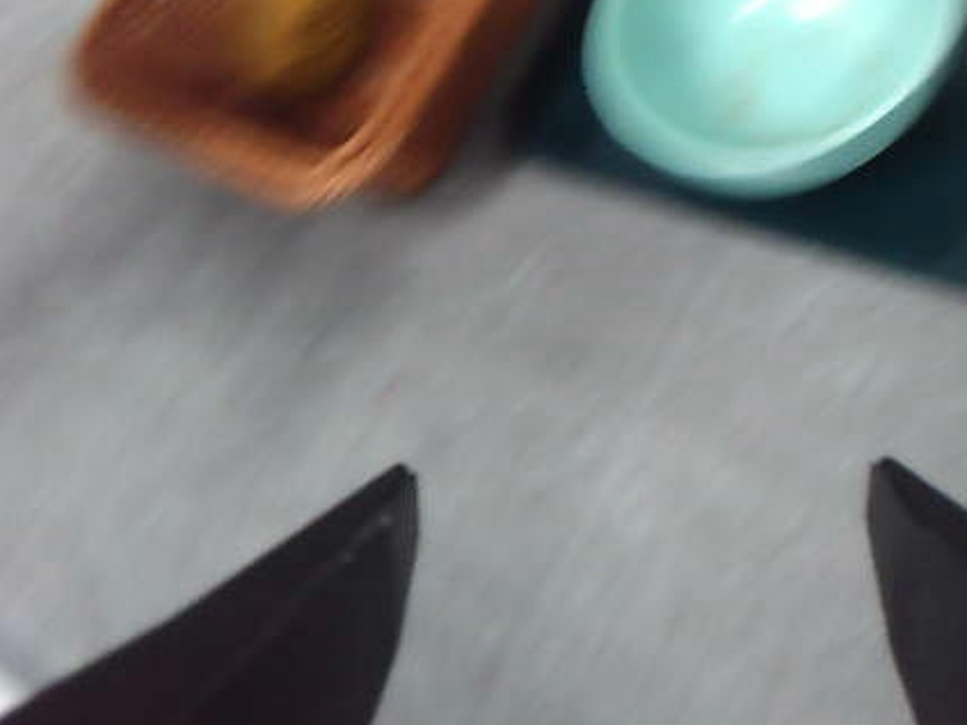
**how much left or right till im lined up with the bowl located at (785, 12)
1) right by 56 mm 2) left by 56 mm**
1

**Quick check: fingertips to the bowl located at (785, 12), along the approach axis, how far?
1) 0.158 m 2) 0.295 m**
2

